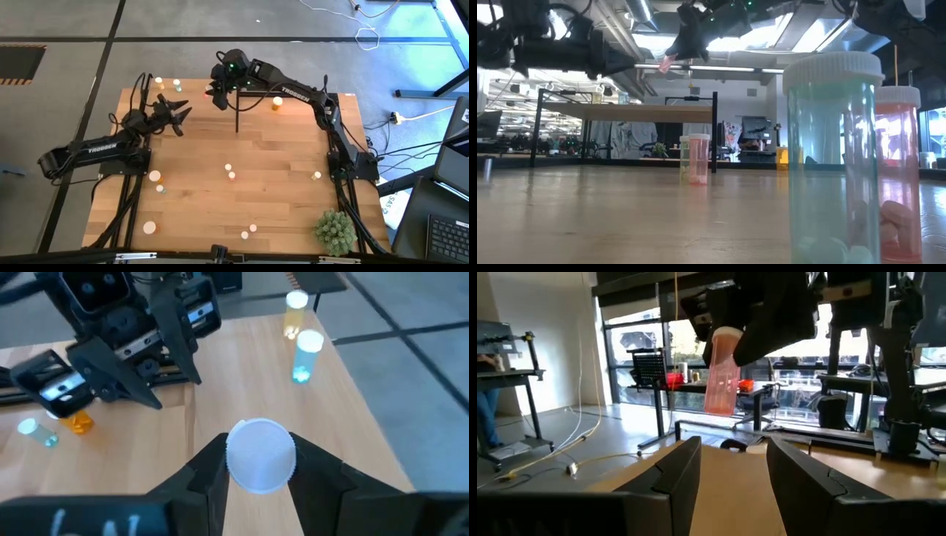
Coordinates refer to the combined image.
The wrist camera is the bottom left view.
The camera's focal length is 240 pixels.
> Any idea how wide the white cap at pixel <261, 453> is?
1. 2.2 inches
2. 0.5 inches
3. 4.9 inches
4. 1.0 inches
4
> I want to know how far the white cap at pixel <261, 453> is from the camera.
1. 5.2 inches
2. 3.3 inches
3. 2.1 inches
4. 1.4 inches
2
